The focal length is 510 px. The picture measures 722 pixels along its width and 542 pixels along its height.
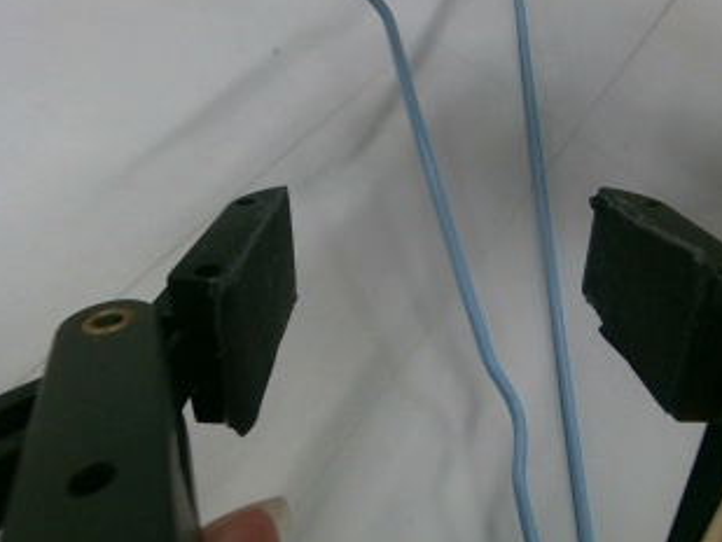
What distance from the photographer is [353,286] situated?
0.634 ft

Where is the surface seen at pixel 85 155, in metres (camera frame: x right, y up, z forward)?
(-0.105, 0.045, 0.205)

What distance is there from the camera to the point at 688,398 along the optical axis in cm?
7.8

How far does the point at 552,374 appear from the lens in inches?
7.33

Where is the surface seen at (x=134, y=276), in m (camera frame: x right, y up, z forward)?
(-0.079, -0.002, 0.186)

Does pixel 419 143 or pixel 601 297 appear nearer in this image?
pixel 601 297

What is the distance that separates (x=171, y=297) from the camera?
78 millimetres

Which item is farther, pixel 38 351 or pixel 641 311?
pixel 38 351

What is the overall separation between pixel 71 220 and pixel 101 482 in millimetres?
162

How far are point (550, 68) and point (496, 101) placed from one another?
4.4cm

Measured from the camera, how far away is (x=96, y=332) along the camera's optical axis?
7.5cm

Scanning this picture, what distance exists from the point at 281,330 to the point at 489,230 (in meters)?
0.129

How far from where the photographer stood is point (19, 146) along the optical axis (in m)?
0.203

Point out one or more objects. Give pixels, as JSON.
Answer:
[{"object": "blue wire", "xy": [463, 295]}]

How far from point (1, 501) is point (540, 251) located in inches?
7.50

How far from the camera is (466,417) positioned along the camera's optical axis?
0.176m

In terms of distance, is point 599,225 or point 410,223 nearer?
point 599,225

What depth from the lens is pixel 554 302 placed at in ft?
0.653
